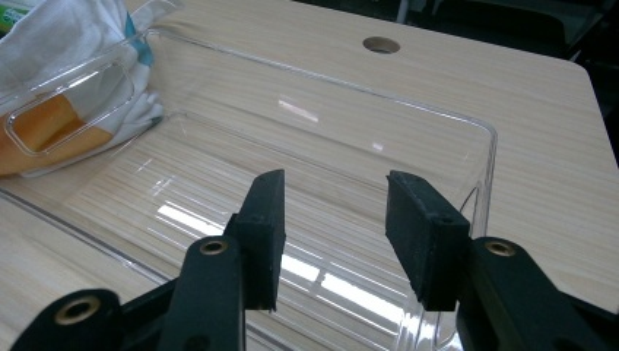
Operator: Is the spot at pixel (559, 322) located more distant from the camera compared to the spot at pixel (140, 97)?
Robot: No
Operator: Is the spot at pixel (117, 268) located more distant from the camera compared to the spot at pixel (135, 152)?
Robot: No
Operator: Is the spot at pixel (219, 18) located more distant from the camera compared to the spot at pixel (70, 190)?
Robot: Yes
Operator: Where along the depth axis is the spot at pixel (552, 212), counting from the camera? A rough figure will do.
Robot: ~24cm
